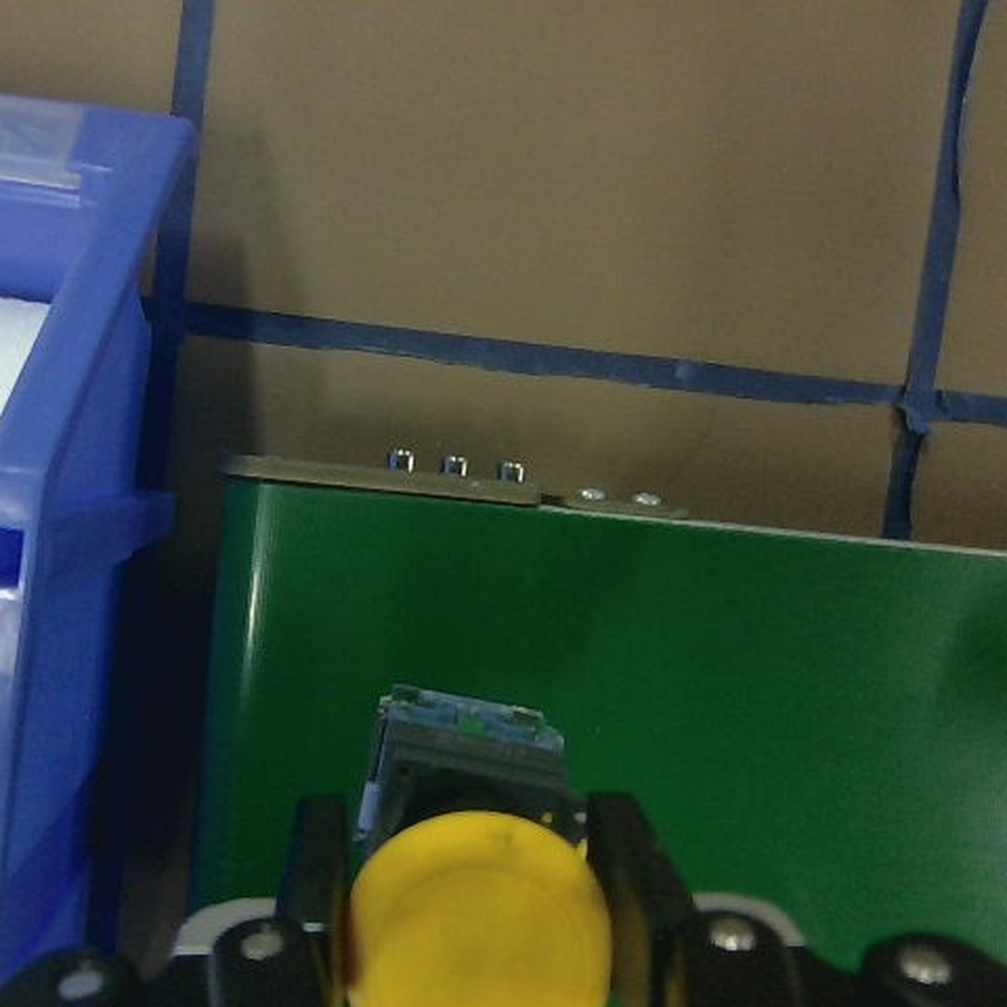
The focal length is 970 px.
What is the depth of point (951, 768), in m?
0.252
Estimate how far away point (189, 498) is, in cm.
30.8
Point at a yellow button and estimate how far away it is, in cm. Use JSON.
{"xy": [479, 907], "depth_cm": 13.3}
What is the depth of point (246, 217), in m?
0.306
